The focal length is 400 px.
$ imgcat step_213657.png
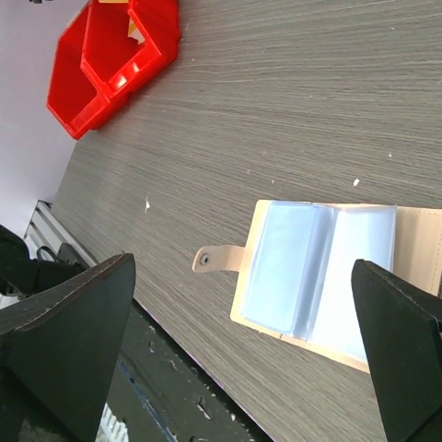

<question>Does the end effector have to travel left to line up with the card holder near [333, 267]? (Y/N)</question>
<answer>N</answer>
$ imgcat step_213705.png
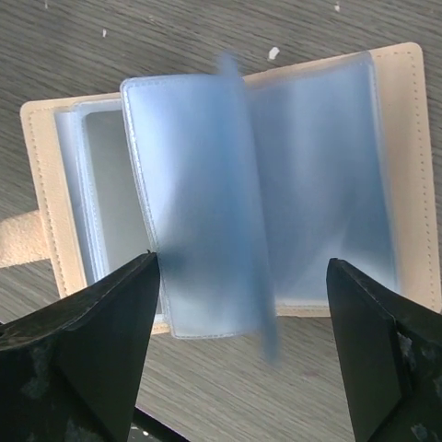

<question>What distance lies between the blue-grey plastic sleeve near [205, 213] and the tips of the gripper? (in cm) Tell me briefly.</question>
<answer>My estimate: 2.4 centimetres.</answer>
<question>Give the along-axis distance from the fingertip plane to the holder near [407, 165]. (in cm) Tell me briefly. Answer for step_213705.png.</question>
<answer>Something like 3.1 centimetres.</answer>
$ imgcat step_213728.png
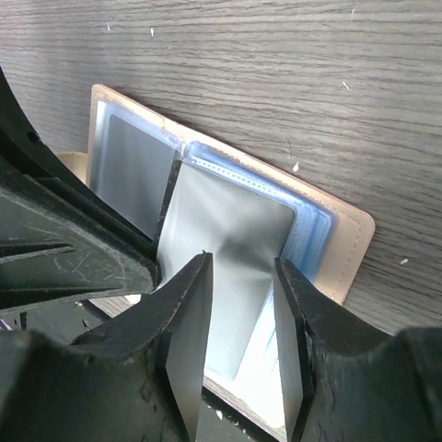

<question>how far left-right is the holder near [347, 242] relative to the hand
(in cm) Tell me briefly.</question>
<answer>3.8 centimetres right or so.</answer>
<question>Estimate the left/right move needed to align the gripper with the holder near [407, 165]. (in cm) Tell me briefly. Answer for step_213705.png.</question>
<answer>Should be 6.4 centimetres right.</answer>
